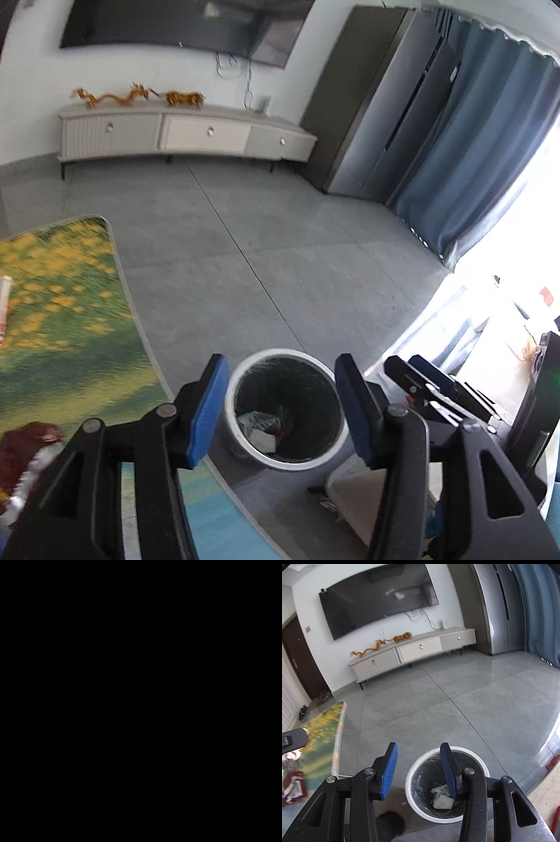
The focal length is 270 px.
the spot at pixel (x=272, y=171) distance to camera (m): 1.96
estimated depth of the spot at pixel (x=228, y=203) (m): 1.40
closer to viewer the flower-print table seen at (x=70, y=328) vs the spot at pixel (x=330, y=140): flower-print table seen at (x=70, y=328)
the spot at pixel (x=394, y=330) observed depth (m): 1.13
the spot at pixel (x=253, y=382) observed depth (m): 0.52
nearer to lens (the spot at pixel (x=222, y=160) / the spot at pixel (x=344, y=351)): spot at pixel (x=344, y=351)
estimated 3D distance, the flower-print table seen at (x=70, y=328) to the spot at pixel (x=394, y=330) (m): 1.20
